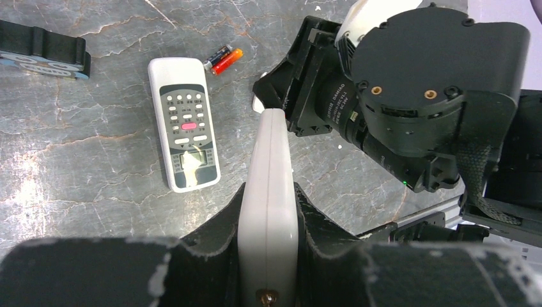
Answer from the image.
Tell me: the black block near (x=41, y=48) or the white remote near (x=185, y=125), which is nearer the camera?
the black block
Whats the length of the white remote near (x=185, y=125)
0.132 meters
Hey, how wide's the white remote near (x=185, y=125)?
0.052 meters
